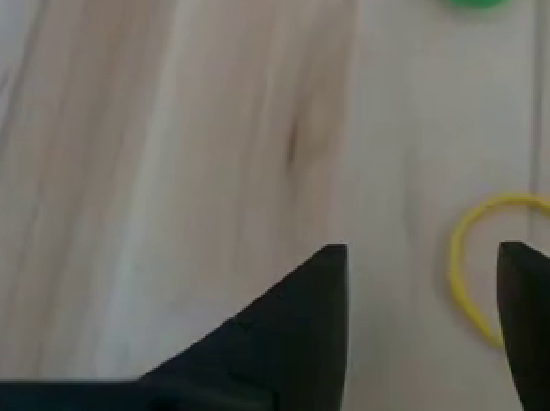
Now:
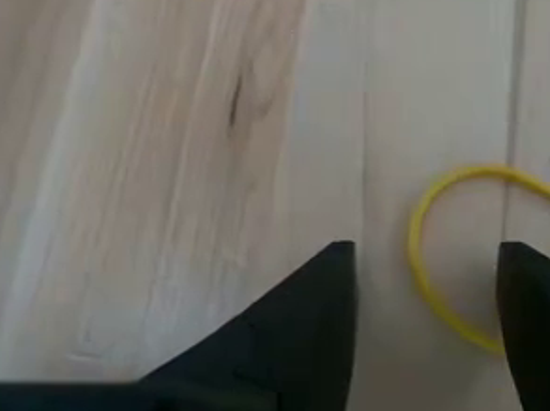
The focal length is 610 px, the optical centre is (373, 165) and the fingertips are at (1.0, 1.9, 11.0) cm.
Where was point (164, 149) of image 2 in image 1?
[232, 186]
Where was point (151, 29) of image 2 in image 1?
[216, 82]
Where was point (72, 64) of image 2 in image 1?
[149, 115]
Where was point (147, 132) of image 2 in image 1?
[217, 172]
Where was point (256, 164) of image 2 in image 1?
[313, 199]
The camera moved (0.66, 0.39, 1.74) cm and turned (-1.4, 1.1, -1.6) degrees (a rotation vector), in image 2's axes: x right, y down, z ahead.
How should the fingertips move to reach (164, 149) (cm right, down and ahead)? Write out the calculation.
Match in image 1: (232, 186)
Lens distortion: small
With the camera's turn undone = (232, 186) rotated by (1.4, -1.1, 1.6) degrees = (219, 167)
Disparity in x = 219 - 164 = 55 px
Pixels from centre = 219 - 373 = -154 px
Depth = (focal length * move right - pixels from centre * move ahead) / disparity = (610 * 0.66 - (-154) * 1.74) / 55 = (402.6 - (-267.96)) / 55 = 670.56 / 55 = 12.2 cm
Right of the camera = (x - centre x) * depth / focal length = (164 - 373) * 12.2 / 610 = -4.2 cm
Down from the camera = (y - centre y) * depth / focal length = (149 - 165) * 12.2 / 610 = -0.3 cm
From the fingertips = (right, down, depth) - fingertips = (-4.2, -0.3, 12.2) - (1.0, 1.9, 11.0) = (-5.2, -2.2, 1.2) cm
Between the fingers? no
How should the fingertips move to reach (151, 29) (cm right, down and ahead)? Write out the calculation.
Match in image 1: (216, 82)
Lens distortion: small
With the camera's turn undone = (216, 82) rotated by (1.4, -1.1, 1.6) degrees = (205, 62)
Disparity in x = 205 - 151 = 54 px
Pixels from centre = 205 - 373 = -168 px
Depth = (focal length * move right - pixels from centre * move ahead) / disparity = (610 * 0.66 - (-168) * 1.74) / 54 = (402.6 - (-292.32)) / 54 = 694.92 / 54 = 12.9 cm
Right of the camera = (x - centre x) * depth / focal length = (151 - 373) * 12.9 / 610 = -4.7 cm
Down from the camera = (y - centre y) * depth / focal length = (29 - 165) * 12.9 / 610 = -2.9 cm
From the fingertips = (right, down, depth) - fingertips = (-4.7, -2.9, 12.9) - (1.0, 1.9, 11.0) = (-5.7, -4.8, 1.9) cm
Between the fingers? no
